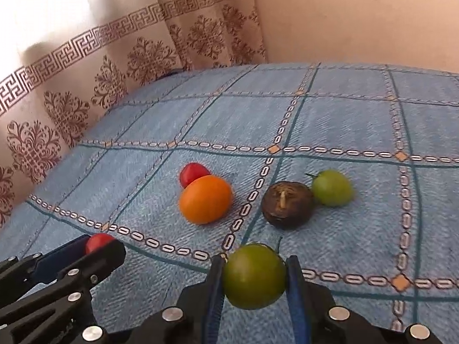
Q1. Is pulling the orange fruit located at [206, 198] to the right in the photo a way to move it away from the dark brown fruit located at [288, 201]?
A1. no

Q2. First claim: the dark brown fruit located at [288, 201] is not nearer the camera than the green tomato located at [255, 274]. Second claim: the green tomato located at [255, 274] is not nearer the camera than the dark brown fruit located at [288, 201]. Which is mistaken, the second claim or the first claim?
A2. the second claim

Q3. If the photo is flipped horizontally, on which side of the dark brown fruit located at [288, 201] would the orange fruit located at [206, 198] appear: left or right?
A3. right

